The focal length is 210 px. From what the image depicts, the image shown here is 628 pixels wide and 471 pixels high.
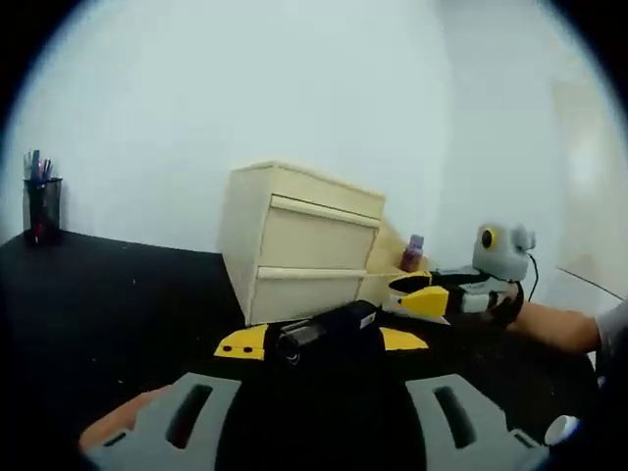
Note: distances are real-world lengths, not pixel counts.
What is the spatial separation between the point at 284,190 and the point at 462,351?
26.8 cm

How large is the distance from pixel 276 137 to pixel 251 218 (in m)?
0.234

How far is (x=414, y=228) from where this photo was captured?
0.654 m

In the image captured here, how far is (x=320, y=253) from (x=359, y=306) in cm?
7.5

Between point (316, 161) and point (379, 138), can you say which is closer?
point (316, 161)

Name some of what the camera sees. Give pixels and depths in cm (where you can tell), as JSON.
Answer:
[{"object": "pen cup", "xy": [39, 206]}, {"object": "cream two-drawer cabinet", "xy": [299, 250], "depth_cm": 18.2}, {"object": "black cosmetic bottle", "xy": [324, 327], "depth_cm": 16.4}]

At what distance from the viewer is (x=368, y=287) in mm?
248

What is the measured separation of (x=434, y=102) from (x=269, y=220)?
82.8 centimetres

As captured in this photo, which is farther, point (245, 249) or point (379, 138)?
point (379, 138)

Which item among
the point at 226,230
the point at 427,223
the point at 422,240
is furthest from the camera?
the point at 427,223

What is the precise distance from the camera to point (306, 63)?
1.085 ft

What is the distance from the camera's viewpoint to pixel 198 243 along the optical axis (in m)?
0.322

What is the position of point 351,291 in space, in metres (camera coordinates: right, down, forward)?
(0.039, 0.066, 0.234)

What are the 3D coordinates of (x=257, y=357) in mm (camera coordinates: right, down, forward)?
(-25, 51, 74)

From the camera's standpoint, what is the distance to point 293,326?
155mm

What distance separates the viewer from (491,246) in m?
0.184

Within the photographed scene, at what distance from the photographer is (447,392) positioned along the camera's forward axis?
1.85 inches

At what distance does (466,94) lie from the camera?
57.9 centimetres
